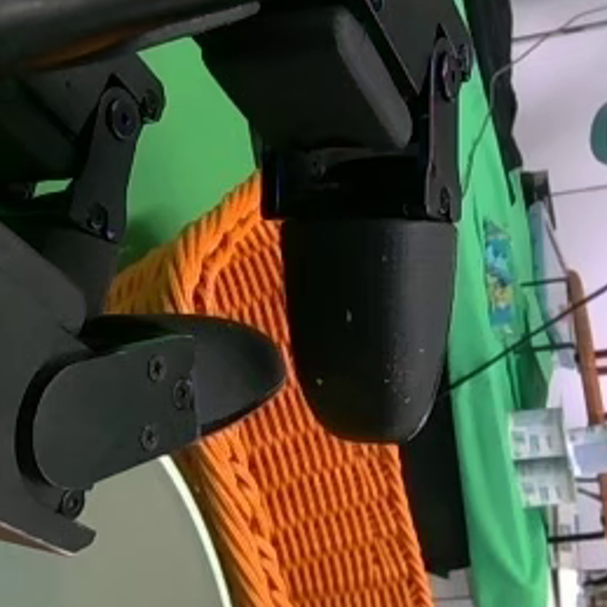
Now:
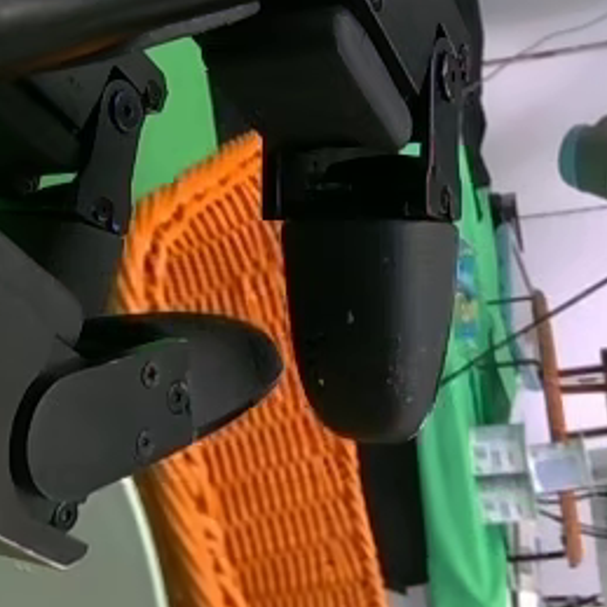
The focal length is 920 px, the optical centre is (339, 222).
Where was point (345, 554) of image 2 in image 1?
[391, 553]
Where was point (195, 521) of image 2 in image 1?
[251, 543]
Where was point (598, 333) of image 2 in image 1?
out of view
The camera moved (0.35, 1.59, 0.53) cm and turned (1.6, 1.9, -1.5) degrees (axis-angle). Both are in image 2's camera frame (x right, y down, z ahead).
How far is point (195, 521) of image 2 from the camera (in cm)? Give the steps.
Match in image 1: (251, 543)
Lens distortion: small
With the camera's turn undone = (251, 543) rotated by (-1.6, -1.9, 1.5) degrees = (210, 571)
Disparity in y = 571 - 521 = 50 px
Pixels from centre = 571 - 222 = 349 px
Depth = (focal length * move down - pixels from centre * move ahead) / disparity = (920 * 1.59 - 349 * 0.53) / 50 = (1462.8 - 184.97) / 50 = 1277.83 / 50 = 25.6 cm
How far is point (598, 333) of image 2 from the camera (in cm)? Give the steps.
Match in image 1: out of view, so can't triangulate
Estimated depth: about 201.9 cm
